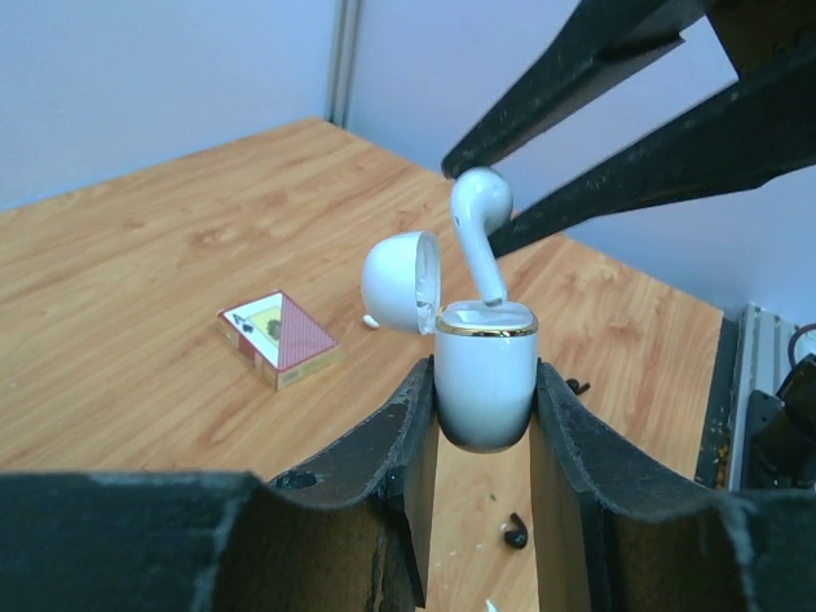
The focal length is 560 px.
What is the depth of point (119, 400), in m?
0.424
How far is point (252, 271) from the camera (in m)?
0.578
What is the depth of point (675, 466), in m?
0.530
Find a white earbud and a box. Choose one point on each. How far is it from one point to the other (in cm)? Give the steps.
White earbud: at (480, 205), depth ≈ 12.3 cm
Box: at (282, 340), depth ≈ 48.7 cm
Offset in the image plane ≈ 18.8 cm
Depth offset = 48.7 − 12.3 = 36.4 cm
Straight-line distance = √(offset in the image plane² + depth offset²) = √(18.8² + 36.4²) = 41.0 cm
